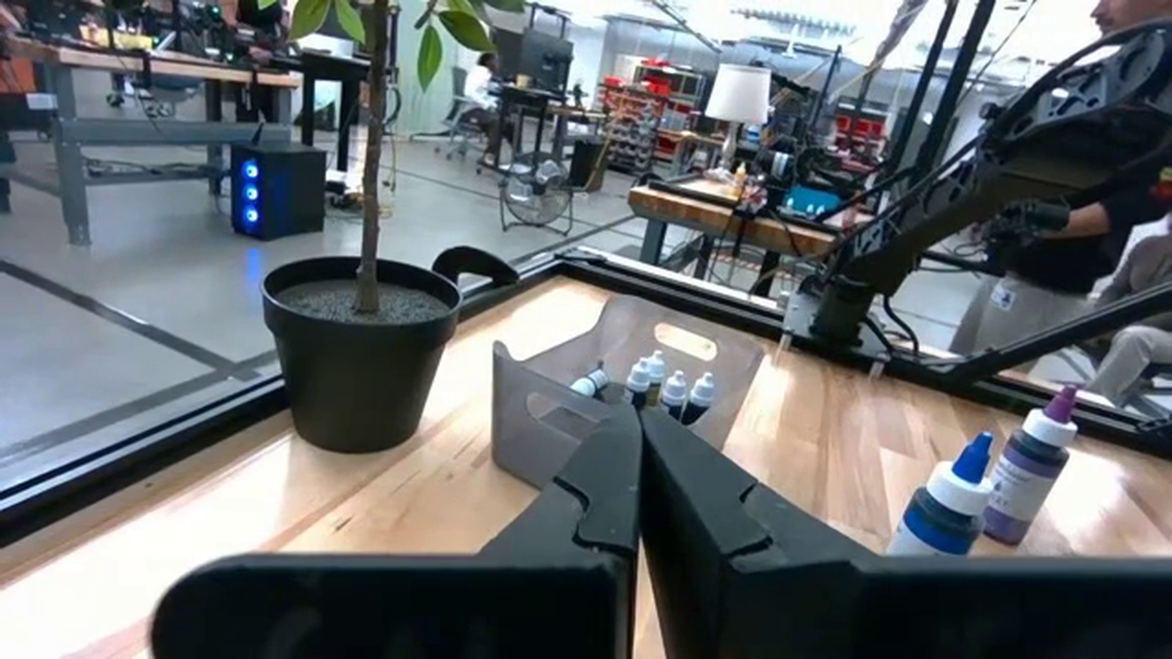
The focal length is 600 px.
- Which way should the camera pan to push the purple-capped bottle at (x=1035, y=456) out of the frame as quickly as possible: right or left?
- Left
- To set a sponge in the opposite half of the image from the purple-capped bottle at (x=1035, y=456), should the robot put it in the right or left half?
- Left
